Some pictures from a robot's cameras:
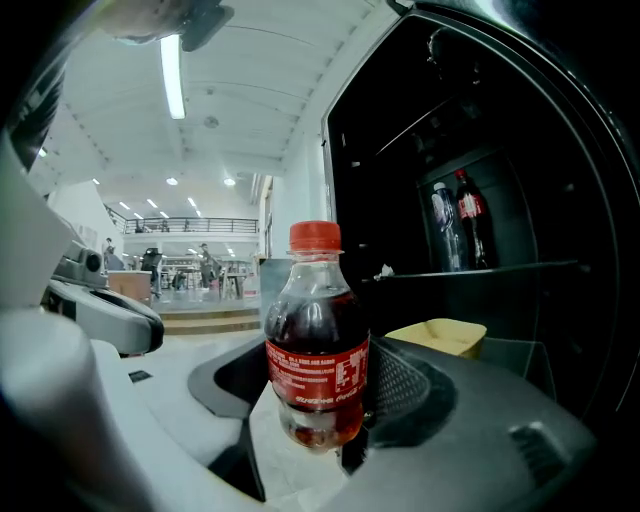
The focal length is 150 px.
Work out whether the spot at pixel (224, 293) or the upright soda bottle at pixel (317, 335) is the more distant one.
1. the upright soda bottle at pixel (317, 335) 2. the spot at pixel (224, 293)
2

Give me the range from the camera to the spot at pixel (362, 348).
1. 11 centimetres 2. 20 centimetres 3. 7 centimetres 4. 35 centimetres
3

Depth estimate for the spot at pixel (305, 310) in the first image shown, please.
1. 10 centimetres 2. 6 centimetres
2

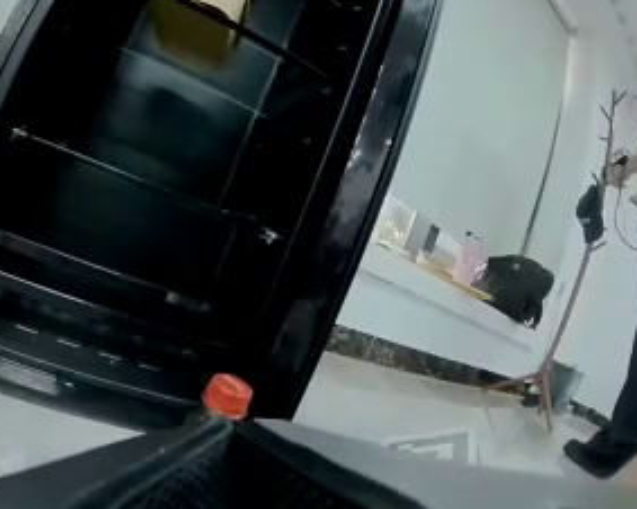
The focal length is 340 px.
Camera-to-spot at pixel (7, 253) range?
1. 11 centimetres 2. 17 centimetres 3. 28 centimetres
3

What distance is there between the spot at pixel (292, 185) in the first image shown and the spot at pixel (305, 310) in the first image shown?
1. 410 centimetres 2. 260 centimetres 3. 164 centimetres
2

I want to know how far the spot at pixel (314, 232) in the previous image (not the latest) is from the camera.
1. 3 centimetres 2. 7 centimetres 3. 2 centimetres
2

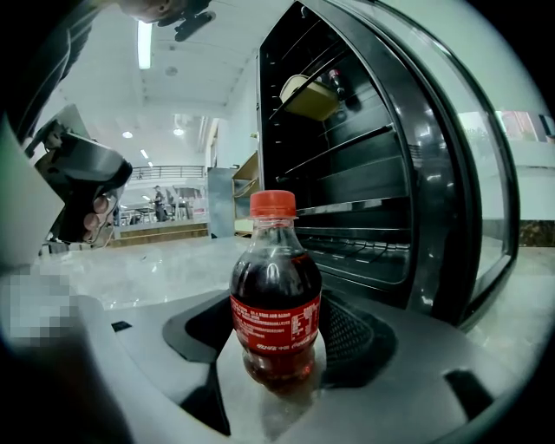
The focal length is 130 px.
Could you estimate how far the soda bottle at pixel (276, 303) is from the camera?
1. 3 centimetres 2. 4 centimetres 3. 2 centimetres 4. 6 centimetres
4

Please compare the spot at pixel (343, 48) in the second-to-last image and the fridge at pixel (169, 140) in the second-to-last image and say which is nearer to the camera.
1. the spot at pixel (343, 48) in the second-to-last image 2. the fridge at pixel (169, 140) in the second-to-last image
1

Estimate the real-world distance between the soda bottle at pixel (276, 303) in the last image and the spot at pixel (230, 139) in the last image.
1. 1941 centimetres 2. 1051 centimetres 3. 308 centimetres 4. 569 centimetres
3

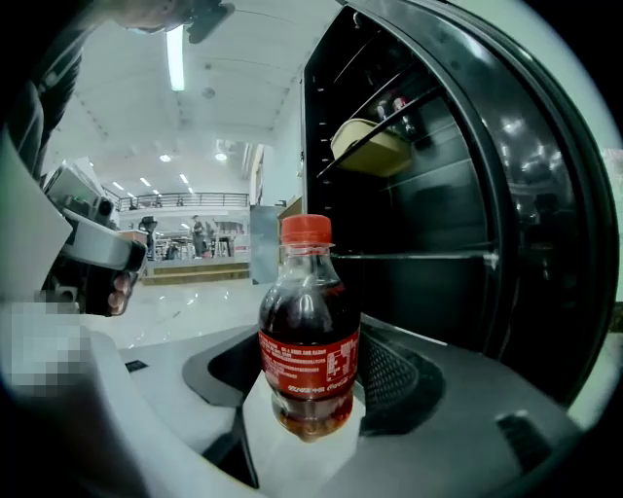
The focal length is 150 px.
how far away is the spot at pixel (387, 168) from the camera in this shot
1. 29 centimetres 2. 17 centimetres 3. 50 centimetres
1

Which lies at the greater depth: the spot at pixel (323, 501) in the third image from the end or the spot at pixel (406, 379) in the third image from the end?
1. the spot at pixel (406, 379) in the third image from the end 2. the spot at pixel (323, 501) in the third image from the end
1

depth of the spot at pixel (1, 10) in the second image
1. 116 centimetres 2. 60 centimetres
2

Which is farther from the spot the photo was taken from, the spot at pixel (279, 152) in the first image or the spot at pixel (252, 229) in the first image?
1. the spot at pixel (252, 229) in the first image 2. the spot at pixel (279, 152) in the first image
1

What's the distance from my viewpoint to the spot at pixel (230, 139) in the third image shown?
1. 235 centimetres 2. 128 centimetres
1

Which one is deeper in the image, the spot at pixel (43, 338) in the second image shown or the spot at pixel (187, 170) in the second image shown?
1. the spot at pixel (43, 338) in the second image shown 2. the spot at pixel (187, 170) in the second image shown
2

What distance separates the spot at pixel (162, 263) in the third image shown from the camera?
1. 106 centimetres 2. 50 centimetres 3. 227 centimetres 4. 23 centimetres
2

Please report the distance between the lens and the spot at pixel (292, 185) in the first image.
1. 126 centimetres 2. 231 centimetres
2

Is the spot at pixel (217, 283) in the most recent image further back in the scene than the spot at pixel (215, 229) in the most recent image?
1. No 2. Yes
1

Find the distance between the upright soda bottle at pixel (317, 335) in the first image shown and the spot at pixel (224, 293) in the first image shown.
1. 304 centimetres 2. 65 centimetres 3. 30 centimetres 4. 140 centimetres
1

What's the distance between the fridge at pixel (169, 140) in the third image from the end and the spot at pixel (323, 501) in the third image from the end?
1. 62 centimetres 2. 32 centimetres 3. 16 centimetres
1

